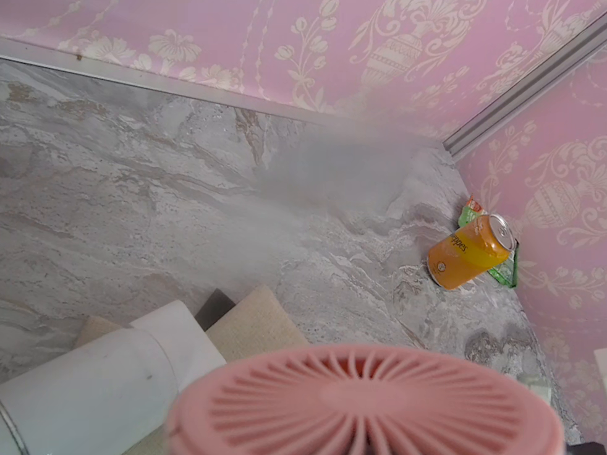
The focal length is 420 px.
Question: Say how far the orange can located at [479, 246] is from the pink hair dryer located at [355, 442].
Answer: Somewhere around 19.7in.

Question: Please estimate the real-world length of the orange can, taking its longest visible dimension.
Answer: Maybe 4.7in.

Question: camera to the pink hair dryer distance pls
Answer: Depth: 2.7in.

